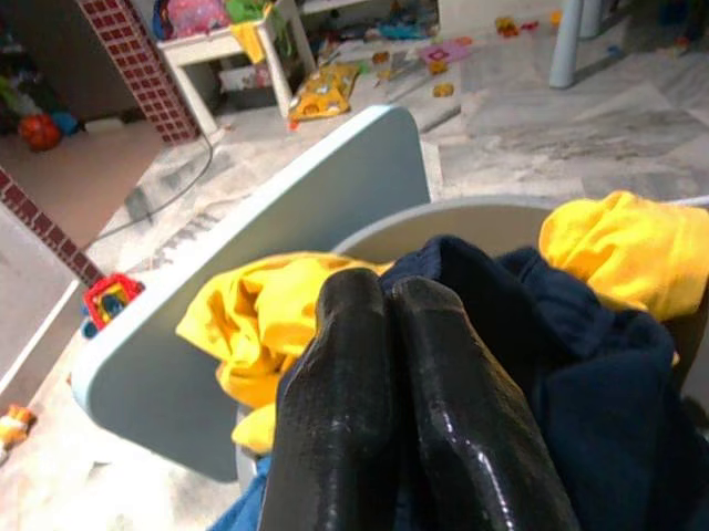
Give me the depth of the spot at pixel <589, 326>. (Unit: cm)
Approximately 21.1 cm.

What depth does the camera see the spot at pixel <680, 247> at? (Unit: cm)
Roughly 29.1 cm.

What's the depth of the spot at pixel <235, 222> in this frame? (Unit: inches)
13.3 in, roughly.

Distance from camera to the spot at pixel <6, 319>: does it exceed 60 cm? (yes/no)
yes

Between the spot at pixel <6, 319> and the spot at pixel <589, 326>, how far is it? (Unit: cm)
It's about 131.4 cm.

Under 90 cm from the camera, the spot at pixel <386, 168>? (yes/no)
yes

